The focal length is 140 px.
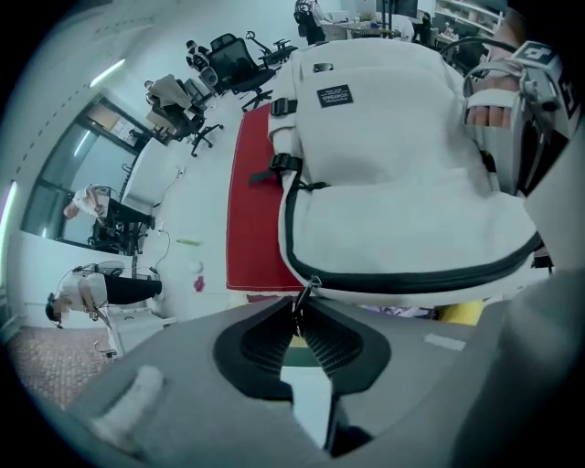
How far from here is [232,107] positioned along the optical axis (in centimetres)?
193.5

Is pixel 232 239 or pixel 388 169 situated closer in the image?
pixel 388 169

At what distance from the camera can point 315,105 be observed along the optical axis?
0.146 m

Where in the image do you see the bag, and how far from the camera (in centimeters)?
(394, 165), 13.9 centimeters

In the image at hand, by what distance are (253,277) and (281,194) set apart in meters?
0.145

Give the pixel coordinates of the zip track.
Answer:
(430, 278)

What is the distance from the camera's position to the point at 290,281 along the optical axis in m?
0.193

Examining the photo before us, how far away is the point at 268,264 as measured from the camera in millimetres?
209

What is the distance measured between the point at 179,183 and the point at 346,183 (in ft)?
8.400

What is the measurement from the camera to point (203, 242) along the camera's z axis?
1293 millimetres

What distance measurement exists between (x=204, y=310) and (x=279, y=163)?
1532 mm

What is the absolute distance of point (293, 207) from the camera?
18.6 cm

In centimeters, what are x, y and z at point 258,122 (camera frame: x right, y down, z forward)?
(-9.4, -27.7, 29.8)

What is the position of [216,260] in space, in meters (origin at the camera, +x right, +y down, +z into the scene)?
(-0.745, 0.290, 1.191)

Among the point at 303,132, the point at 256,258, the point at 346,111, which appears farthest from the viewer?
the point at 256,258

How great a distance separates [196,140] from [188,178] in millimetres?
687

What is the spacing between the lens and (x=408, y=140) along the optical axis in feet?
0.411

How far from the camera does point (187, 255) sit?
4.350ft

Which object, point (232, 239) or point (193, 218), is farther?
point (193, 218)
